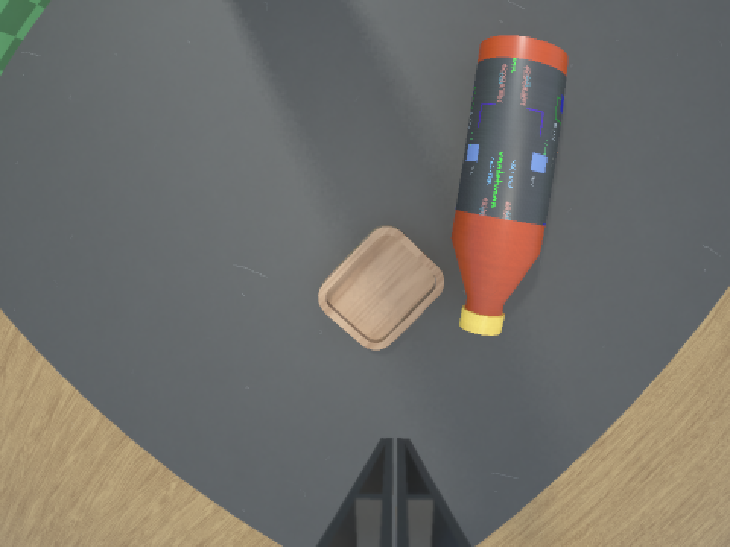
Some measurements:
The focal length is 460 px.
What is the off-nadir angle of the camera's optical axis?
12°

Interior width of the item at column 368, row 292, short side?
5 cm

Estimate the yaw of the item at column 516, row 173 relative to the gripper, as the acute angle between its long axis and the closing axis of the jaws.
82°

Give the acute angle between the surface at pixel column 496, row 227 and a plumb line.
69°

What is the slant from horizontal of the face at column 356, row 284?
0°

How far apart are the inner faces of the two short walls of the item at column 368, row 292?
7 cm

